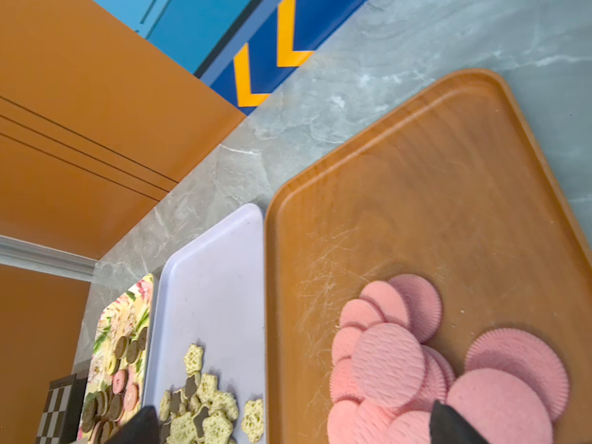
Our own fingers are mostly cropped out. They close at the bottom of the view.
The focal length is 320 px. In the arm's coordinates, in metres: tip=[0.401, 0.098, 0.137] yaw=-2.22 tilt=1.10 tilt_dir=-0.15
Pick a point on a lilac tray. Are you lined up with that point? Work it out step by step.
Lilac tray: at (213, 268)
Where the gripper would land, going straight down: (452, 414)
Offset right in the picture ≈ -0.257 m
Offset up in the picture ≈ 0.143 m
Picture right, in the arm's axes = (cos(yaw), sin(yaw)) = (cos(-2.22), sin(-2.22)) = (-0.605, -0.797)
Picture up, in the arm's axes = (-sin(yaw), cos(yaw)) = (0.797, -0.605)
Move = offset right · picture right + offset up · picture up = -0.257 · (-0.605, -0.797) + 0.143 · (0.797, -0.605) = (0.269, 0.118) m
New position = tip + move = (0.401, 0.098) + (0.269, 0.118) = (0.670, 0.216) m
Length of the move = √(0.269² + 0.118²) = 0.294 m
Lined up (within 0.02 m)? 0.294 ≥ 0.02, so no
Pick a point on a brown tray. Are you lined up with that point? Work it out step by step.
Brown tray: at (441, 183)
Where the gripper would land, going straight down: (452, 414)
Offset right in the picture ≈ 0.019 m, after correcting for the viewing angle (in raw pixels, the point is left of the landing spot)
Offset up in the picture ≈ 0.132 m
Picture right, in the arm's axes = (cos(yaw), sin(yaw)) = (cos(-2.22), sin(-2.22)) = (-0.605, -0.797)
Picture up, in the arm's axes = (-sin(yaw), cos(yaw)) = (0.797, -0.605)
Move = offset right · picture right + offset up · picture up = 0.019 · (-0.605, -0.797) + 0.132 · (0.797, -0.605) = (0.094, -0.095) m
New position = tip + move = (0.401, 0.098) + (0.094, -0.095) = (0.495, 0.003) m
Length of the move = √(0.094² + (-0.095)²) = 0.134 m
Lined up (within 0.02 m)? 0.134 ≥ 0.02, so no
